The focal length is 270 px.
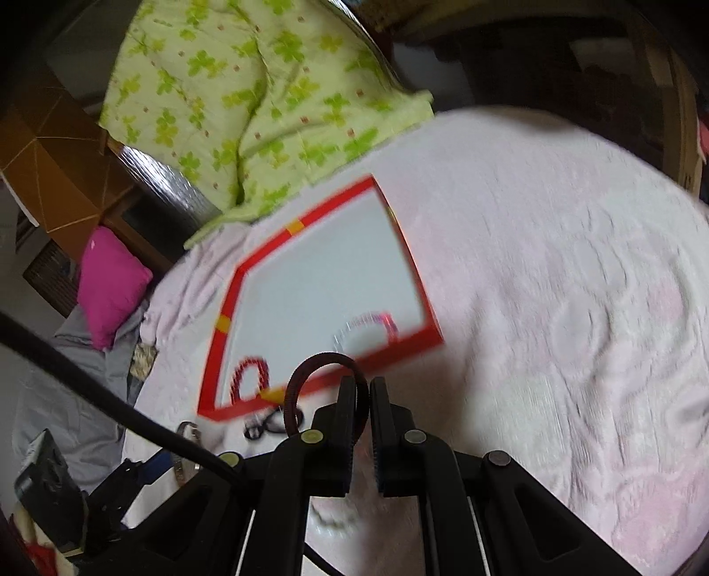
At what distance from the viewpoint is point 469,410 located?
0.493 feet

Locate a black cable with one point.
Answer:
[111, 410]

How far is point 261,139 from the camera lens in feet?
2.13

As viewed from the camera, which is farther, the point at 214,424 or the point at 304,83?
the point at 304,83

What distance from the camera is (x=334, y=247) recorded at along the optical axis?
0.33 meters

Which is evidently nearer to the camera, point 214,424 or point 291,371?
point 291,371

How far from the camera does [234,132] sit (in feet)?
2.09

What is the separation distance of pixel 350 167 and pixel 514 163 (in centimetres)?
34.7

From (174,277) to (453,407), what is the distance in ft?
2.47

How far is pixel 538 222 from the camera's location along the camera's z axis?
0.639 ft

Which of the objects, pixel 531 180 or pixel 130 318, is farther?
pixel 130 318

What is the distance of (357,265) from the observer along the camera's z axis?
0.28 meters

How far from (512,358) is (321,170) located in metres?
0.58

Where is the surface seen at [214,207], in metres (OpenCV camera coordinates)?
(-0.557, -0.404, 0.883)

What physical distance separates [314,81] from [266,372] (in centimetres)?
80.2

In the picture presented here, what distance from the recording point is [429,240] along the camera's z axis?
0.836ft

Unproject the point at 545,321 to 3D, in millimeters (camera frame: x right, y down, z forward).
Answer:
(125, 6, 153)

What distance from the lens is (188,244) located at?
72.3 cm
